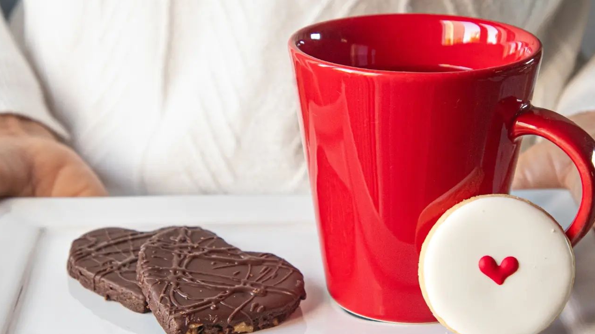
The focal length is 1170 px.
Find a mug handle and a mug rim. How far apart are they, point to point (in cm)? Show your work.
Mug handle: at (575, 152), depth ~ 43.8 cm
Mug rim: at (460, 73), depth ~ 41.9 cm
Offset in the image plane ~ 5.3 cm
Depth offset = 43.8 - 41.9 = 1.9 cm
Total distance = sqrt(offset in the image plane**2 + depth offset**2) = sqrt(5.3**2 + 1.9**2) = 5.6 cm
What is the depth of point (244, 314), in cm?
44.3
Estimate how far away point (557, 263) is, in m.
0.436
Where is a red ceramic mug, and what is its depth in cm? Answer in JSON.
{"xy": [416, 140], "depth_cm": 43.3}
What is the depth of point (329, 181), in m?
0.458
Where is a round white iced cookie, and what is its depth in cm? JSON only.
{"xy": [497, 270], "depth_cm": 43.8}
